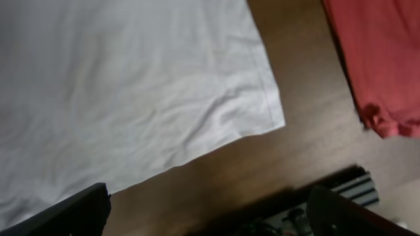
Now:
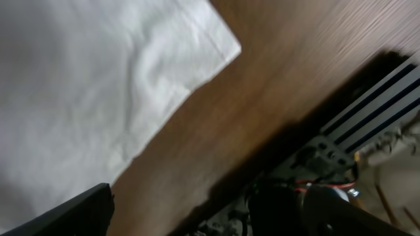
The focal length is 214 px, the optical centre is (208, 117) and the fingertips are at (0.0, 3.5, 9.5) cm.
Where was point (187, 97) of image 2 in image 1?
[238, 139]
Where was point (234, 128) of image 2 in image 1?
[252, 178]
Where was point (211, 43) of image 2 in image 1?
[269, 114]
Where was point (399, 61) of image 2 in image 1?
[362, 174]
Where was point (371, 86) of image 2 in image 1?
[344, 183]
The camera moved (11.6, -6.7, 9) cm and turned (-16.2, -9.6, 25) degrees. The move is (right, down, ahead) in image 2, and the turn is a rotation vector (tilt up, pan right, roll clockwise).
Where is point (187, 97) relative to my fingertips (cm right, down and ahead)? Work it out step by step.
Same point in image 1: (238, 139)
Lens distortion: small
Corrected for the turn = (238, 139) rotated by (16.2, 9.6, -25) degrees = (269, 56)
Shift in x = 269 − 187 = 82 px
Pixels from centre = 269 − 208 = 61 px
Depth = (focal length × move right − pixels from centre × move ahead) / shift = (214 × 11.6 − 61 × 9) / 82 = (2482.4 − 549) / 82 = 1933.4 / 82 = 23.6 cm
Right of the camera = (x − centre x) × depth / focal length = (187 − 208) × 23.6 / 214 = -2.3 cm
Down from the camera = (y − centre y) × depth / focal length = (97 − 117) × 23.6 / 214 = -2.2 cm
From the fingertips = (right, down, depth) − fingertips = (-2.3, -2.2, 23.6) − (0.0, 3.5, 9.5) = (-2.3, -5.7, 14.1) cm
Between the fingers? no
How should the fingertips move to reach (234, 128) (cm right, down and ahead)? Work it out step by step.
Same point in image 1: (252, 178)
Lens distortion: small
Corrected for the turn = (252, 178) rotated by (16.2, 9.6, -25) degrees = (298, 87)
Shift in x = 298 − 234 = 64 px
Pixels from centre = 298 − 208 = 90 px
Depth = (focal length × move right − pixels from centre × move ahead) / shift = (214 × 11.6 − 90 × 9) / 64 = (2482.4 − 810) / 64 = 1672.4 / 64 = 26.1 cm
Right of the camera = (x − centre x) × depth / focal length = (234 − 208) × 26.1 / 214 = 3.2 cm
Down from the camera = (y − centre y) × depth / focal length = (128 − 117) × 26.1 / 214 = 1.3 cm
From the fingertips = (right, down, depth) − fingertips = (3.2, 1.3, 26.1) − (0.0, 3.5, 9.5) = (3.2, -2.2, 16.6) cm
Between the fingers? no
